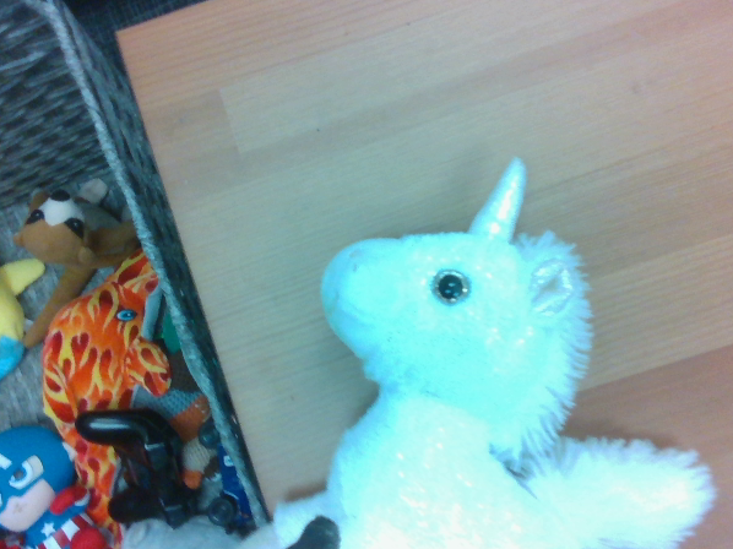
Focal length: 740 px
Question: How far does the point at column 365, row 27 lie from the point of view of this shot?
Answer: Around 0.336 m.

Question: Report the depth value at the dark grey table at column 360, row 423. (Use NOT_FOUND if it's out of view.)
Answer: NOT_FOUND

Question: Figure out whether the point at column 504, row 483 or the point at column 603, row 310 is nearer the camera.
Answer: The nearer one is the point at column 504, row 483.

